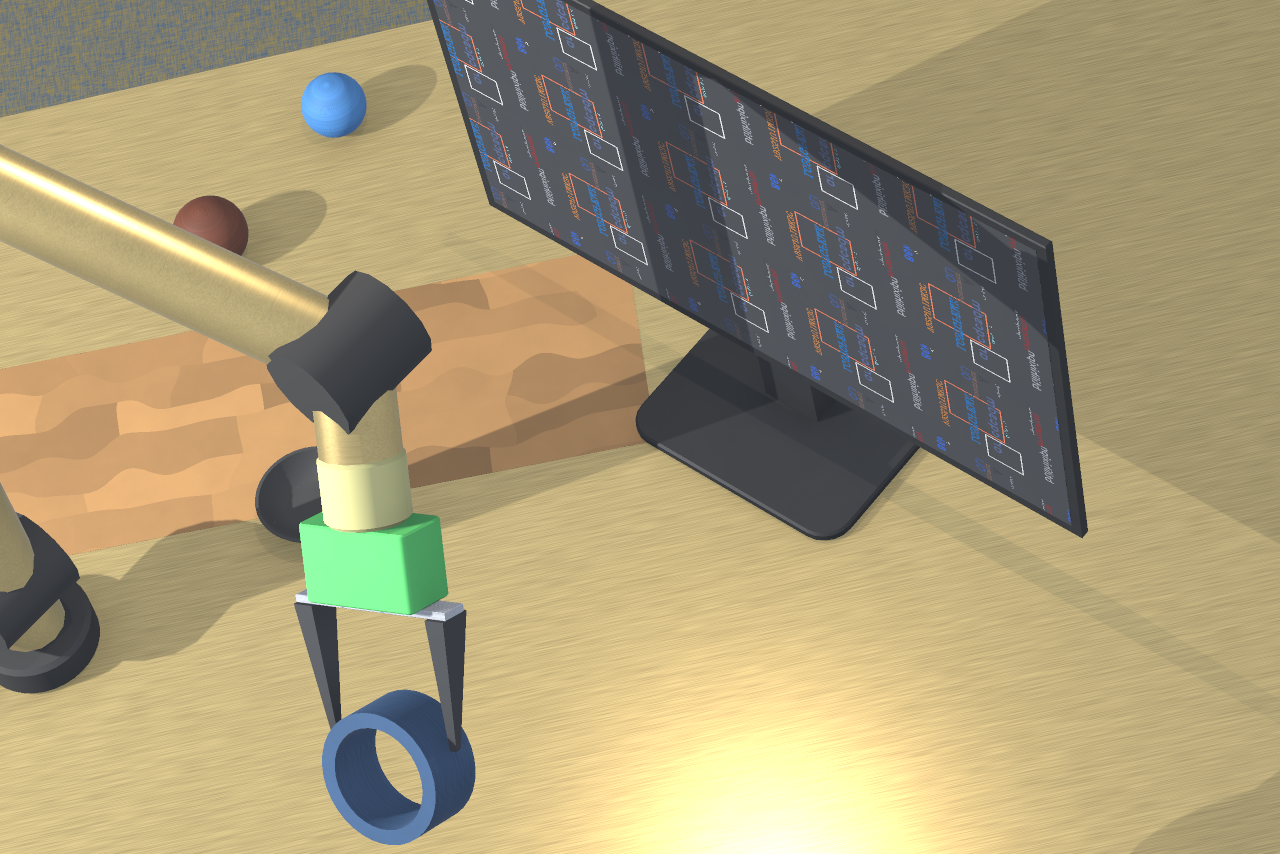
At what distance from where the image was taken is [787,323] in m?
3.26

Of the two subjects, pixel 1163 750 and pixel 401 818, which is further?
pixel 1163 750

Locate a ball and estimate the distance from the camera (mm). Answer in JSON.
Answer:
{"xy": [333, 104], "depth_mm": 3607}

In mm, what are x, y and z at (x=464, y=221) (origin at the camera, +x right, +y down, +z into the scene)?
(-154, -180, 3576)

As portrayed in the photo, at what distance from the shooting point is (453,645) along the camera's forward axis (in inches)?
110.46

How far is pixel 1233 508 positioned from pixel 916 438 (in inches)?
10.42

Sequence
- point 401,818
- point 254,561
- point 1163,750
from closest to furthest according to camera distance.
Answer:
point 401,818 → point 1163,750 → point 254,561

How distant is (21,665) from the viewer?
10.966 feet

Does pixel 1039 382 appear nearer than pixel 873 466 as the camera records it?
Yes

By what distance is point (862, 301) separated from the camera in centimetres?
313.8

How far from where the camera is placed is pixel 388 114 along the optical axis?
3658mm

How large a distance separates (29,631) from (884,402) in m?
0.72

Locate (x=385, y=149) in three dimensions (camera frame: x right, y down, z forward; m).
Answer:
(-0.226, -0.247, 3.636)

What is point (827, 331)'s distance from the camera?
3218 mm

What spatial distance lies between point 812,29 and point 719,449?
0.46 metres

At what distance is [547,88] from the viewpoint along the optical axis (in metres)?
3.23

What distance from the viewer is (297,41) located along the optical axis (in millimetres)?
4956

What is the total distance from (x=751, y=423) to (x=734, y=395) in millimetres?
33
